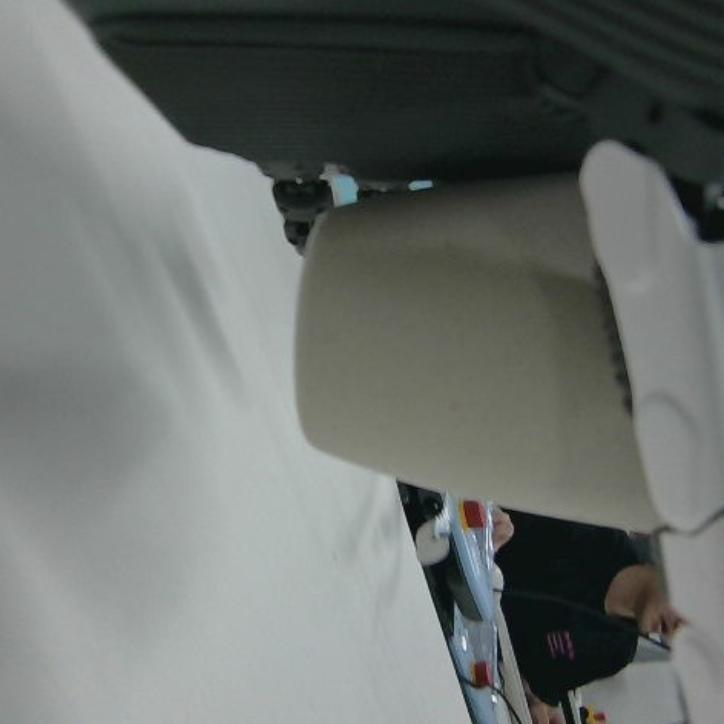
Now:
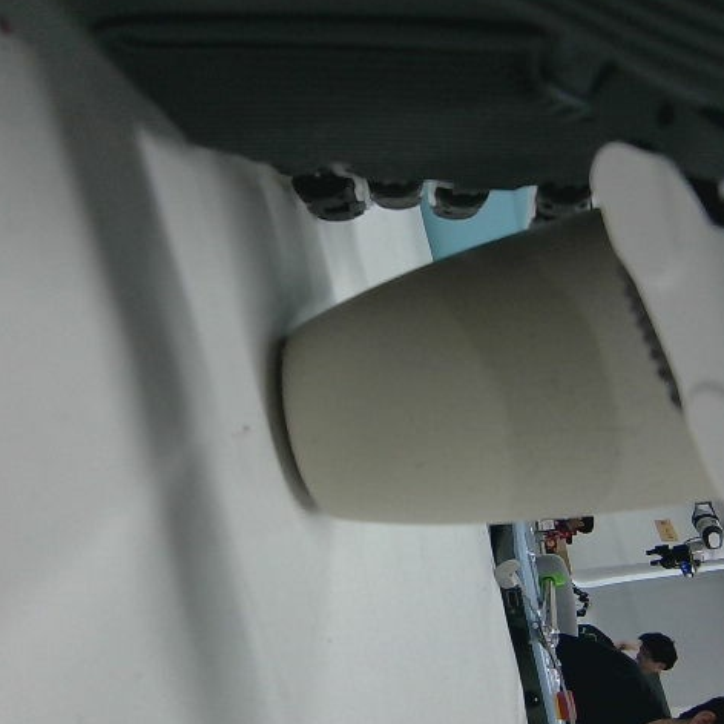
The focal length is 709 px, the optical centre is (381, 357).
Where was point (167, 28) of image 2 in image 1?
moved
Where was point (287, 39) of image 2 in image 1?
moved
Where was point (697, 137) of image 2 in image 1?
on the gripper
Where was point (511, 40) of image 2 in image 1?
on the gripper
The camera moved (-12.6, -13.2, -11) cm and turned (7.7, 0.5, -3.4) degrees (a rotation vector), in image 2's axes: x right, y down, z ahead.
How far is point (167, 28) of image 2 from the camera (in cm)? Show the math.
In image 1: it moved, so can't triangulate
Depth by eye ≈ 8.6 cm
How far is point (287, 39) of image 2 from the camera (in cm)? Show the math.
In image 1: it moved, so can't triangulate
Depth by eye ≈ 8.3 cm
